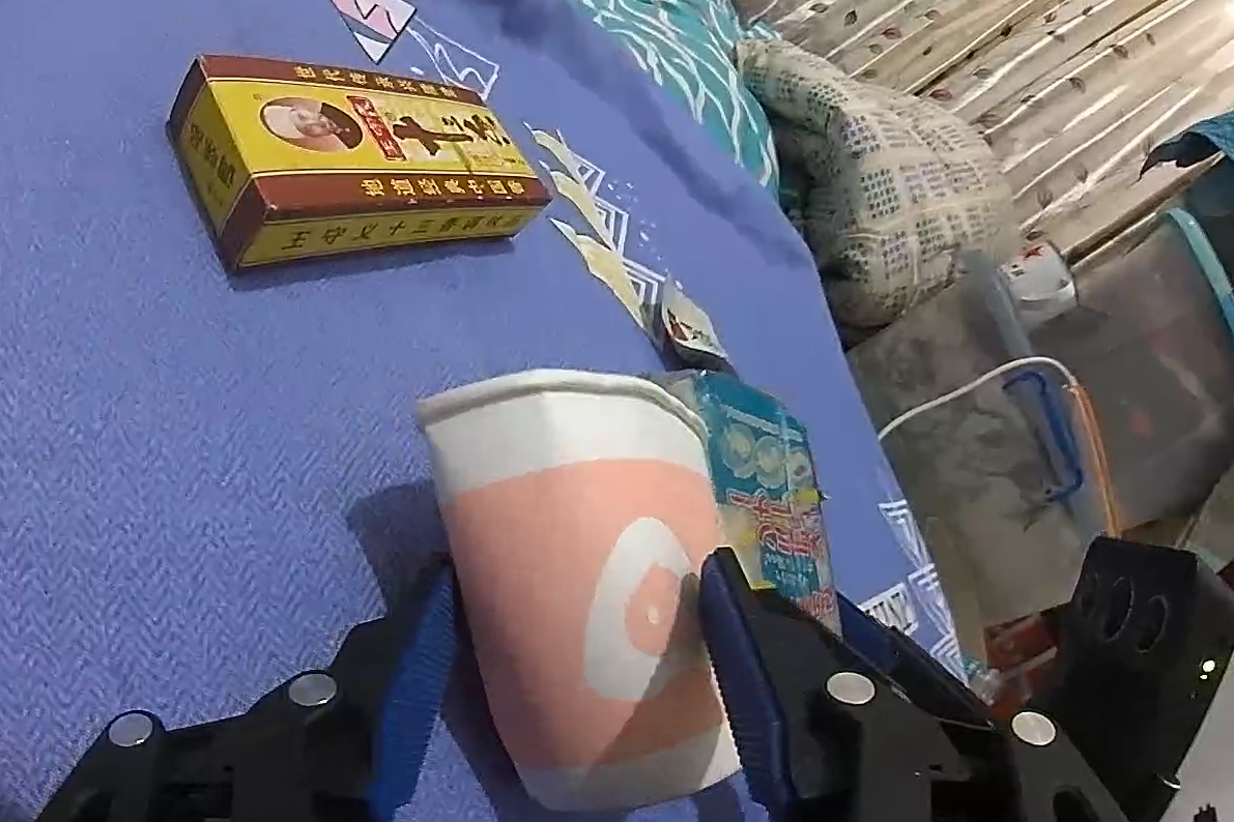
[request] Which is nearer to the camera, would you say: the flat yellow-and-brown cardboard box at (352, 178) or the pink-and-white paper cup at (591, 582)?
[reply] the pink-and-white paper cup
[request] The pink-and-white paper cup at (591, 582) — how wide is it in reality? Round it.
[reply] 5 cm
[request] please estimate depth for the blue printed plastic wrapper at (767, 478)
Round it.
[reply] 19 cm
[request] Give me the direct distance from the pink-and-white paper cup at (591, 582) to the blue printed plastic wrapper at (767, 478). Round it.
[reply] 10 cm
